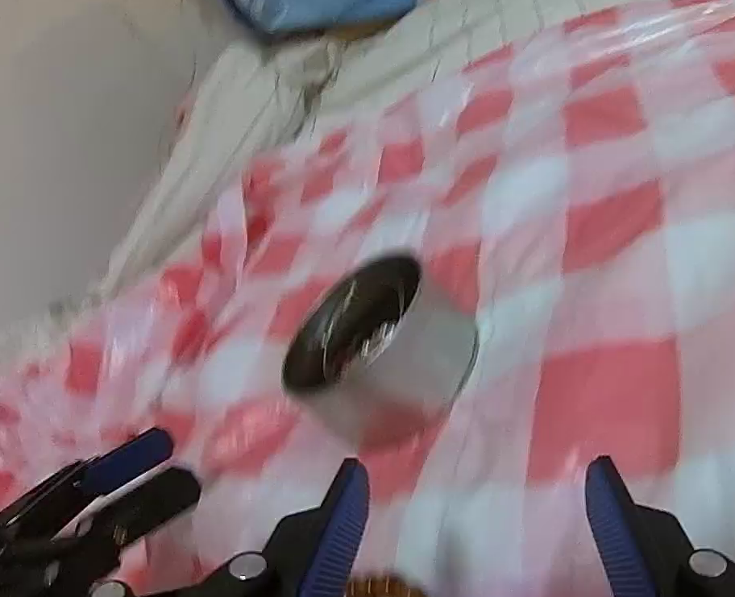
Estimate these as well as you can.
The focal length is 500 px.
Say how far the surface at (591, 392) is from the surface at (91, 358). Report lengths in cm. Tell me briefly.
distance from the surface at (591, 392) to the surface at (91, 358) is roughly 54.2cm

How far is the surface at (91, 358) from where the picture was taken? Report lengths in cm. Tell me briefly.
From where the picture was taken, the surface at (91, 358) is about 51.7cm away.

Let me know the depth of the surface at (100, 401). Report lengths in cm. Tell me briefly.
The surface at (100, 401) has a depth from the camera of 49.1cm.

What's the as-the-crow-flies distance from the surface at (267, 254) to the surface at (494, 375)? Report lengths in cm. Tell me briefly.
The straight-line distance between the surface at (267, 254) and the surface at (494, 375) is 34.3cm.

